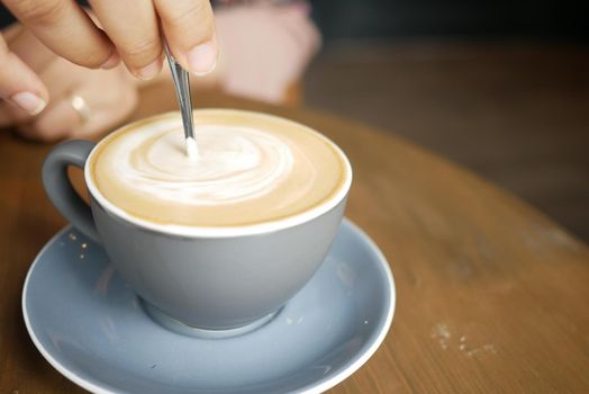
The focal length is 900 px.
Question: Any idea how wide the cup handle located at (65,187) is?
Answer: Around 0.7 inches across.

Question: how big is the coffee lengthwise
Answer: around 4.2 inches

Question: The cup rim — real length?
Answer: Somewhere around 3.8 inches.

